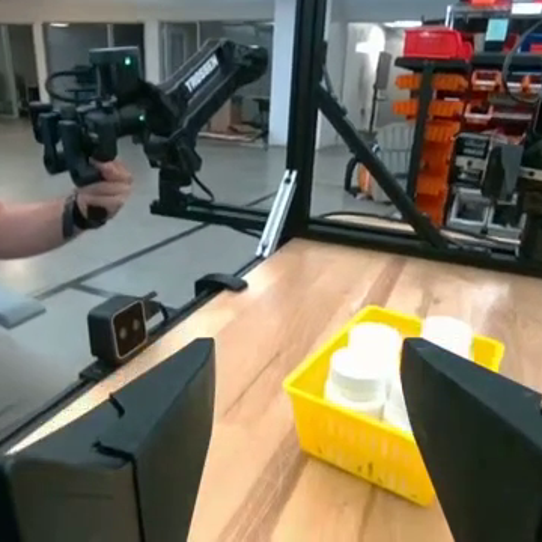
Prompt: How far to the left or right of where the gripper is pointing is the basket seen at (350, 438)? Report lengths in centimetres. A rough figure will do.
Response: right: 4 cm

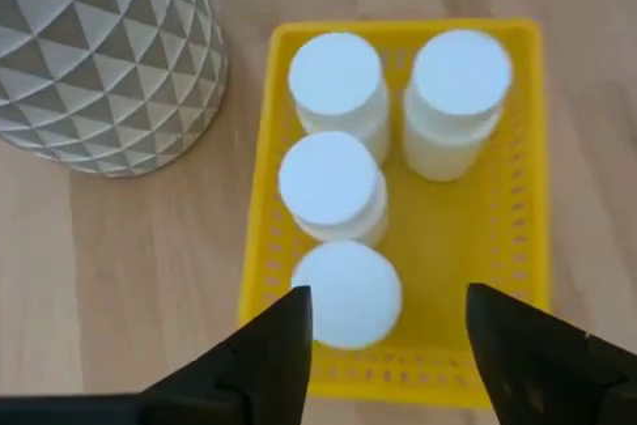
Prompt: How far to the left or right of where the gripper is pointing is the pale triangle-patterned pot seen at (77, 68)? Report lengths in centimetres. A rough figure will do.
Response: left: 11 cm

